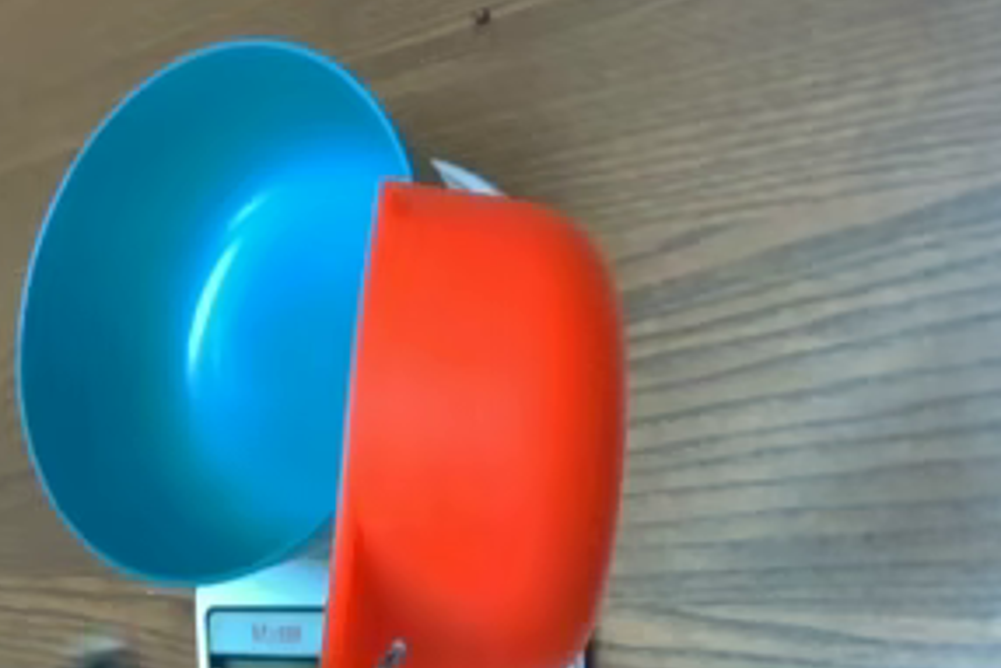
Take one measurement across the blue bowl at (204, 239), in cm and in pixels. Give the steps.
True size: about 16.7 cm
Opposite edges: (137, 576), (263, 41)
Size in the image = sqrt((263 - 137)^2 + (576 - 41)^2) = 550 px
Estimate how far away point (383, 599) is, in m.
0.113
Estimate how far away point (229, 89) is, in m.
0.370
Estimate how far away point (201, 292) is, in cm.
42.4
